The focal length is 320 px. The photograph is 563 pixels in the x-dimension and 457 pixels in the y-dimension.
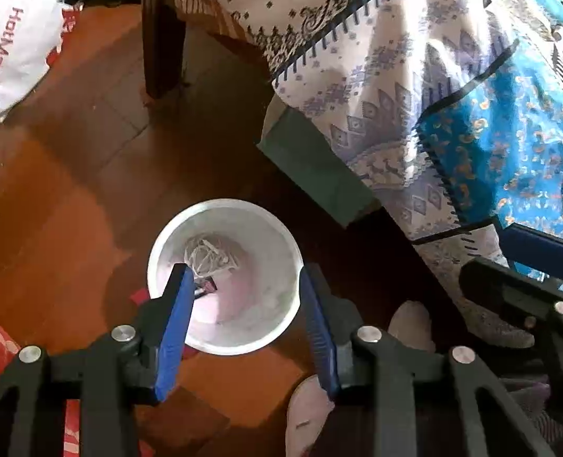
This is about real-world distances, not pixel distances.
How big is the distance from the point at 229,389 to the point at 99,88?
61.9 cm

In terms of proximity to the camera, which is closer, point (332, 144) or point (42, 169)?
point (332, 144)

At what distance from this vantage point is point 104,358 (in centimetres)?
6.5

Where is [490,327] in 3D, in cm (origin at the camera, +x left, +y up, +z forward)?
(-28.0, -13.8, 35.1)

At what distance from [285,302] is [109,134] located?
43.1 centimetres

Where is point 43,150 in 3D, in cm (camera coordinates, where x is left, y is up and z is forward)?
(43.9, 13.5, 46.6)

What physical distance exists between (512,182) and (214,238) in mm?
415

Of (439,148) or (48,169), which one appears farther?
(48,169)

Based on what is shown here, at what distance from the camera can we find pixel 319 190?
0.589 metres

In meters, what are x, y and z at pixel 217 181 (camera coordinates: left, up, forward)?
(0.115, 0.085, 0.572)

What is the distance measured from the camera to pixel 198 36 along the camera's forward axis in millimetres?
612

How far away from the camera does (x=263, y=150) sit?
1.977ft

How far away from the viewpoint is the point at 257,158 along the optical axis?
605 millimetres

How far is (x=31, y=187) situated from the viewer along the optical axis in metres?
0.450

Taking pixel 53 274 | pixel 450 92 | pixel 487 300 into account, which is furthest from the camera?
pixel 53 274

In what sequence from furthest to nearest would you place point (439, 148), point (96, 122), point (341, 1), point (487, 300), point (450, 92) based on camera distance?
point (96, 122) > point (439, 148) > point (450, 92) > point (341, 1) > point (487, 300)

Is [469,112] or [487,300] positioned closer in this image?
[487,300]

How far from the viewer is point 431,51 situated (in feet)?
0.668

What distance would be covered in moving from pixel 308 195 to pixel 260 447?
498mm

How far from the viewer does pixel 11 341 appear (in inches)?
14.90

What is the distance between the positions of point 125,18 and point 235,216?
57.1cm

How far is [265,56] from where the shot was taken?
0.243 metres

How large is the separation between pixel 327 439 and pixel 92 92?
0.731 m
